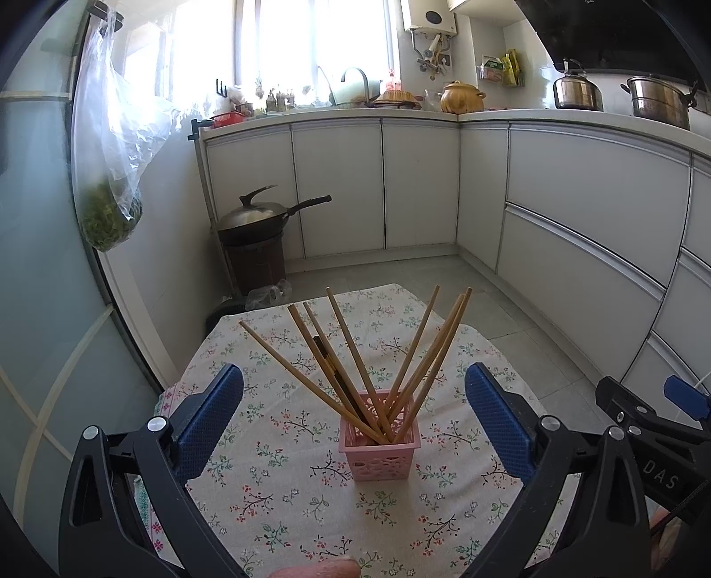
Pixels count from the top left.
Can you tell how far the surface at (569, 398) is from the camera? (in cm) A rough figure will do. 58 cm
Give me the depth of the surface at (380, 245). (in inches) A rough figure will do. 54 in
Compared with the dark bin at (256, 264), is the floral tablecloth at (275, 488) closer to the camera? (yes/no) Yes
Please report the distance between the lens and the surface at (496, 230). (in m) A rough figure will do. 1.03 m
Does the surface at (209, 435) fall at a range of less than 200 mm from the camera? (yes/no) Yes
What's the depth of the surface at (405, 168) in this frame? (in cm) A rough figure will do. 118 cm
